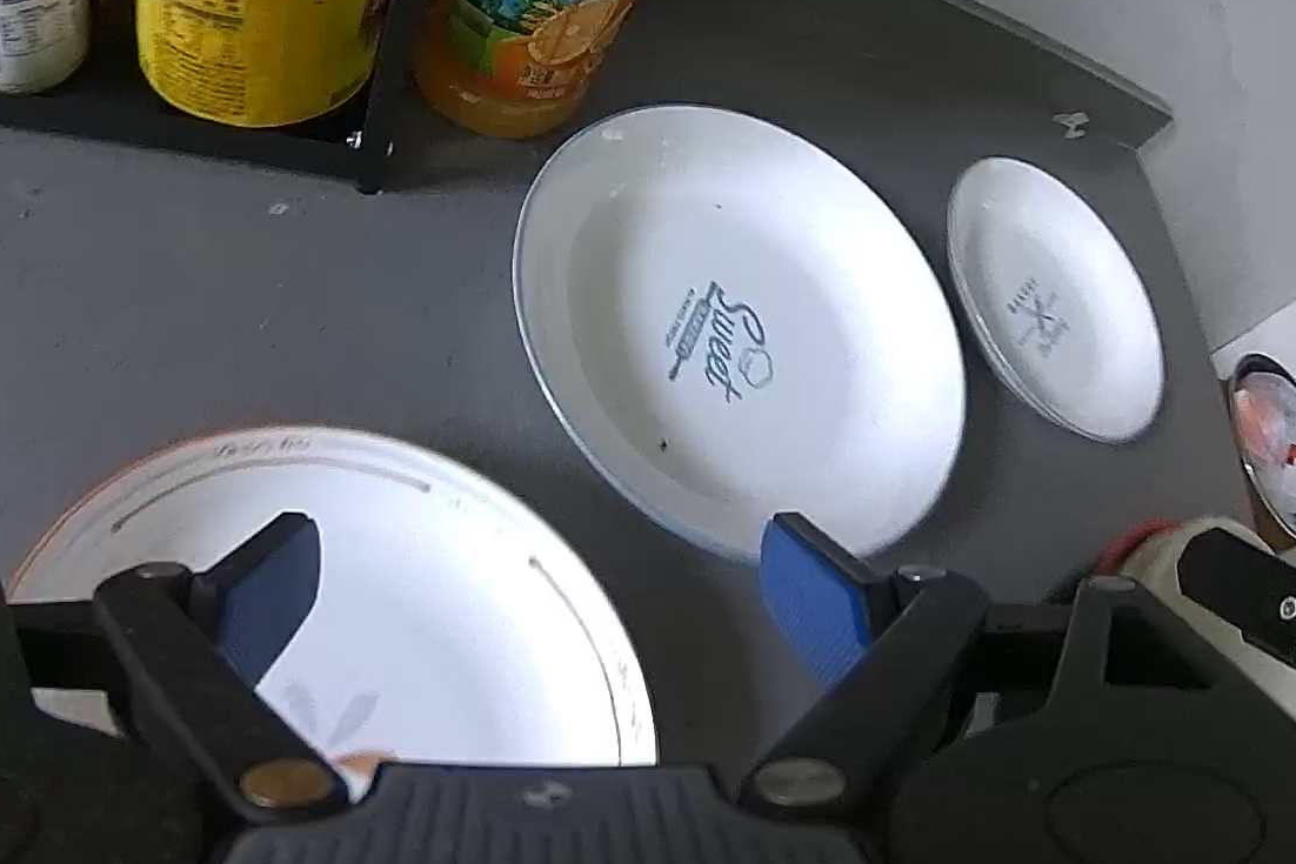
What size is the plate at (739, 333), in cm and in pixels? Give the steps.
Real size ≈ 20.5 cm
Opposite edges: (593, 125), (885, 543)
Size in pixels = √((885 - 593)² + (543 - 125)²) = 510 px
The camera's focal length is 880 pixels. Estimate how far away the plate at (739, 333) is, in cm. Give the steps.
Depth = focal length × real size / size in pixels = 880 × 20.5 / 510 = 35.4 cm
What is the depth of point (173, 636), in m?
0.080
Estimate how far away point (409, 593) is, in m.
0.272
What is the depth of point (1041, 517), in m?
0.387
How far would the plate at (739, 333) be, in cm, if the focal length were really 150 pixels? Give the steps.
Depth = focal length × real size / size in pixels = 150 × 20.5 / 510 = 6.0 cm
